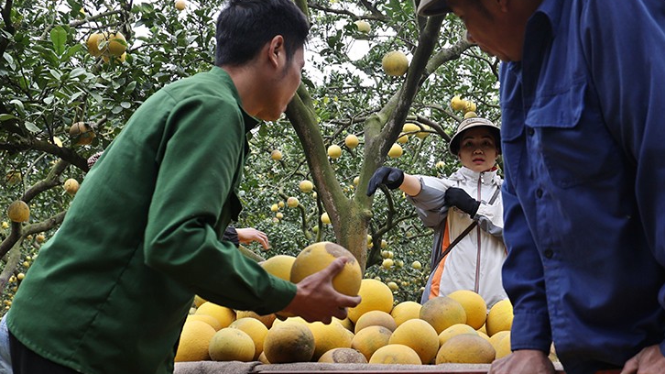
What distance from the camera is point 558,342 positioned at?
5.31ft

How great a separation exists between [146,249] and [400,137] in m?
7.49

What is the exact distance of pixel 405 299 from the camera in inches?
657

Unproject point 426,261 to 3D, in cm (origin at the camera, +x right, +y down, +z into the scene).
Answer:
(188, 149, 1521)

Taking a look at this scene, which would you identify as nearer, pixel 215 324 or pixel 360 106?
pixel 215 324

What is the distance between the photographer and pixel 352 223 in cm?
558

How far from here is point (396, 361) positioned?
9.45 ft

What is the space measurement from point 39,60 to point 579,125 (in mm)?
4332

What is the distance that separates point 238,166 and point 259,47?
392mm

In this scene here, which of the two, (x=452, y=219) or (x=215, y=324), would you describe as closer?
(x=215, y=324)

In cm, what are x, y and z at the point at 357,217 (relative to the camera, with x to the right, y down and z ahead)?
(19, 22, 559)

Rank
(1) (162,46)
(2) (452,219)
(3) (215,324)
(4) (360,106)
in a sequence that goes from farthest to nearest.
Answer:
(4) (360,106), (1) (162,46), (2) (452,219), (3) (215,324)

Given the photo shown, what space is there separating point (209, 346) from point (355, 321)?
2.48 feet

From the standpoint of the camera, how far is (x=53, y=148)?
5123 mm

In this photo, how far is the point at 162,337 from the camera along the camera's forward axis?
6.93 ft

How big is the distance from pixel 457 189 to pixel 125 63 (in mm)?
2634

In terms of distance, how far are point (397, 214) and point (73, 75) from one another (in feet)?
19.3

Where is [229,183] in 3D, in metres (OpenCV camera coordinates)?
(-0.25, -0.01, 1.90)

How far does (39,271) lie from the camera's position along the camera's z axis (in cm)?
211

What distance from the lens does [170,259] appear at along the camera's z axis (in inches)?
67.8

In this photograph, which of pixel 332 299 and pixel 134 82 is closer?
pixel 332 299

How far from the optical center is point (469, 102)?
854cm

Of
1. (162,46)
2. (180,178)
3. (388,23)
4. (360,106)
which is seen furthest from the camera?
(360,106)
